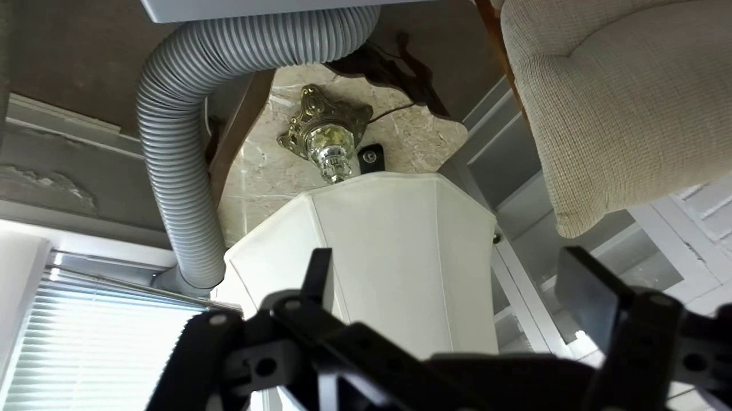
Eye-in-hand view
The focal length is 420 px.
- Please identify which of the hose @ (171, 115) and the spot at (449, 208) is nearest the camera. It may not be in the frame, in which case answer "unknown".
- the spot at (449, 208)
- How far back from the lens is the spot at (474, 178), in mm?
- roughly 1797mm
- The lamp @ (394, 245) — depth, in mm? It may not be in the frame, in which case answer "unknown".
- roughly 608mm
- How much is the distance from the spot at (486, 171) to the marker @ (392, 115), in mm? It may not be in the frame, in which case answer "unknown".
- unknown
